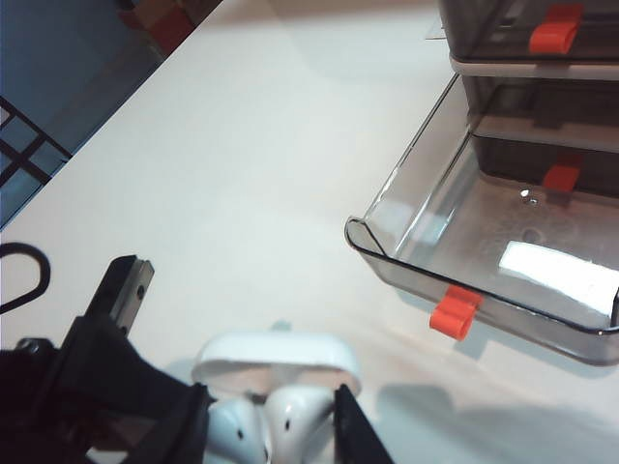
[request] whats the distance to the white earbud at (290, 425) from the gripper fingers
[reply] The distance separating the white earbud at (290, 425) from the fingertips is 0.010 meters.
